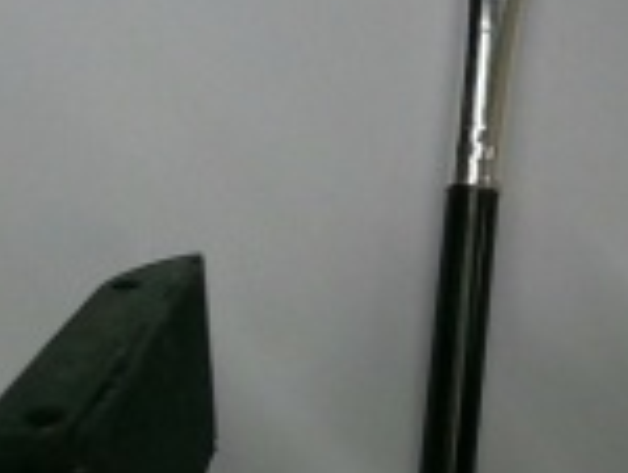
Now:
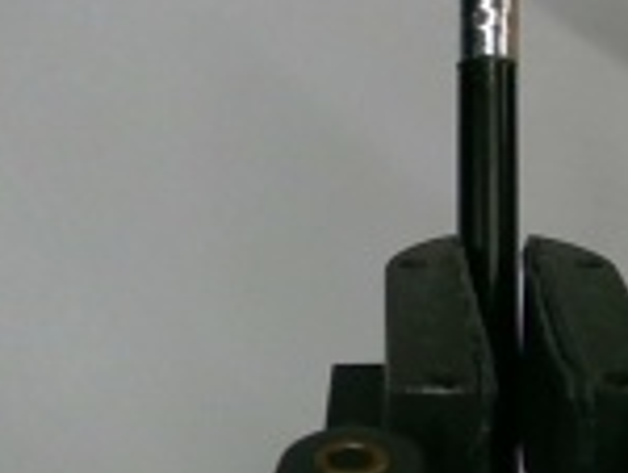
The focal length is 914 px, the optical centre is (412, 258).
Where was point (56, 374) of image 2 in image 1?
[299, 286]
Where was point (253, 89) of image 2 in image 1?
out of view
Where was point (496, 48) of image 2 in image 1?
moved
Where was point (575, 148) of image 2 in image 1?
out of view
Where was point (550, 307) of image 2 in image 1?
on the gripper
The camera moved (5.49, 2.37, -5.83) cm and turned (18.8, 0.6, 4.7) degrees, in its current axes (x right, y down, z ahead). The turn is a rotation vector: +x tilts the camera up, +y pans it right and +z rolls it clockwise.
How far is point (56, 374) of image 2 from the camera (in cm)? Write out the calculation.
Match in image 1: (299, 286)
Lens distortion: small
Corrected for the turn = (299, 286) rotated by (-18.8, -0.6, -4.7) degrees = (297, 611)
Disparity in x = 297 - 56 = 241 px
Pixels from centre = 297 - 412 = -115 px
Depth = (focal length * move right - pixels from centre * move ahead) / disparity = (914 * 5.49 - (-115) * (-5.83)) / 241 = (5017.86 - 670.45) / 241 = 4347.41 / 241 = 18.0 cm
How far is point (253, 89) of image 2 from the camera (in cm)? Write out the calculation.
Match in image 1: out of view, so can't triangulate
Estimated depth ≈ 21.4 cm
